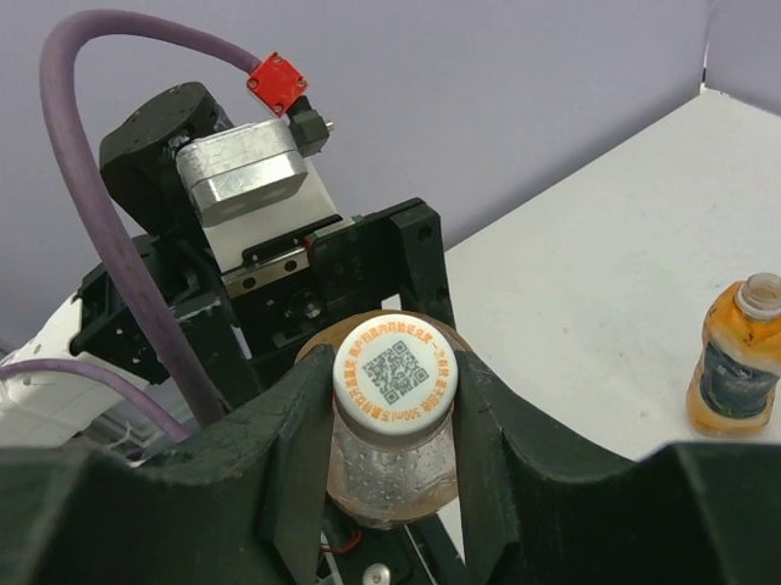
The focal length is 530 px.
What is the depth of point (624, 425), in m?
0.55
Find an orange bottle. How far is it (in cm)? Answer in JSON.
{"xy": [751, 322], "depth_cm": 37.9}
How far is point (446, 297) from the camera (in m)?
0.26
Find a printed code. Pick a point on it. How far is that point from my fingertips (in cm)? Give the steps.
Where the fingertips would meet: at (392, 356), depth: about 14.9 cm
Printed code: at (394, 372), depth: about 12.2 cm
Forward = object depth - fingertip depth = 12.2 - 14.9 = -2.7 cm
Right of the fingertips: about 0.1 cm
Down from the fingertips: about 0.0 cm
Distance = sqrt(forward^2 + right^2 + down^2) = sqrt((-2.7)^2 + 0.1^2 + 0.0^2) = 2.7 cm
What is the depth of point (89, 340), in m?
0.30
